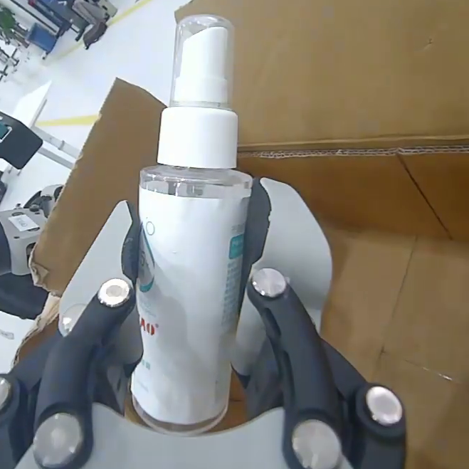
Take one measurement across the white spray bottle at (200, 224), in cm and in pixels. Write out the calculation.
Real size ≈ 3.5 cm
Opposite edges: (141, 219), (243, 229)
Size in pixels = √((243 − 141)² + (229 − 219)²) = 102 px
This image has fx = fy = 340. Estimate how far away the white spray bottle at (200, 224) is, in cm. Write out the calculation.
Distance from the camera = focal length × real size / size in pixels = 340 × 3.5 / 102 = 11.7 cm
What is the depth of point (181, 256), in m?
0.113
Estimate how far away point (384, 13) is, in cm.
16.4
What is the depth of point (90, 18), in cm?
423.0
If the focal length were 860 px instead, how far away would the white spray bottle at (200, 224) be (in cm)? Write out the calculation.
Distance from the camera = focal length × real size / size in pixels = 860 × 3.5 / 102 = 29.5 cm
